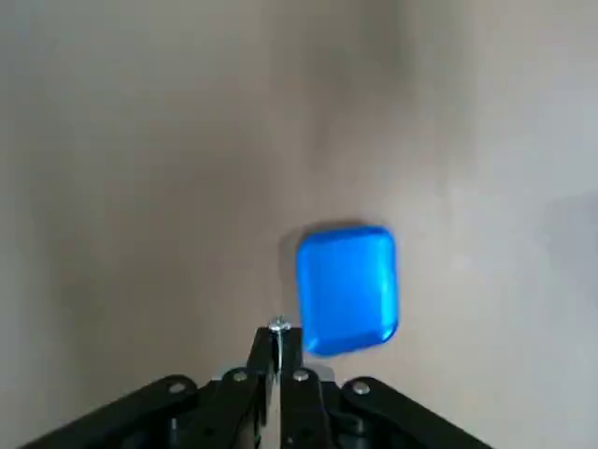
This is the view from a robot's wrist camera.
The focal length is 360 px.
[INFO] 3D distance between the small blue parts tray at pixel (348, 288) and the spot at pixel (409, 69): 19 centimetres.
[INFO] the spot at pixel (272, 172) to the spot at pixel (323, 426) straight line: 22 centimetres.
[INFO] camera depth of the small blue parts tray at pixel (348, 288): 29 centimetres.
[INFO] the spot at pixel (323, 426) vs the spot at pixel (409, 69) closest: The spot at pixel (323, 426).
